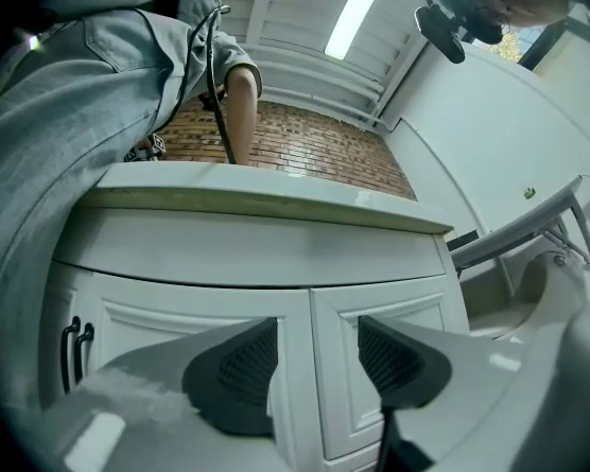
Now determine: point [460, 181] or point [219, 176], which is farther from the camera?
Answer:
point [460, 181]
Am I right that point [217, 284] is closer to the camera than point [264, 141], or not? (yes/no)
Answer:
yes
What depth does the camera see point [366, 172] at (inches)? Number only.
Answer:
46
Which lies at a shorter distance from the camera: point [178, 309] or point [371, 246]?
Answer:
point [178, 309]
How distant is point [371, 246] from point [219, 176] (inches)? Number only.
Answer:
9
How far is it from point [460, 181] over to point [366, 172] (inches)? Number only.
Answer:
31
